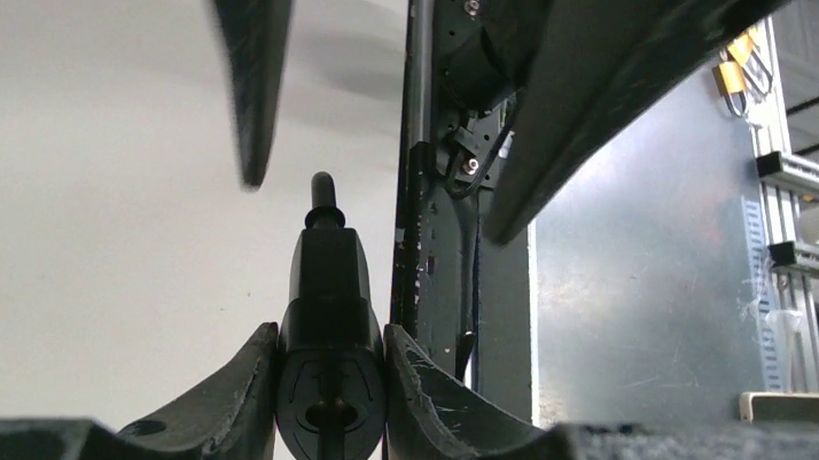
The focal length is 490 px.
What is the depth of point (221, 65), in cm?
39.0
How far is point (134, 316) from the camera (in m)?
0.33
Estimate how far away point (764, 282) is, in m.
0.60
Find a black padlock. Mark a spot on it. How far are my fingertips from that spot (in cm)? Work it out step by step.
Where the fingertips would meet: pixel (333, 332), depth ≈ 14.9 cm
Black padlock: pixel (329, 387), depth ≈ 11.7 cm
Forward = object depth - fingertip depth = 11.7 - 14.9 = -3.2 cm
Right of the fingertips ≈ 0.0 cm
Down from the fingertips ≈ 0.9 cm
Straight-line distance = √(forward² + right² + down²) = √((-3.2)² + 0.0² + 0.9²) = 3.3 cm
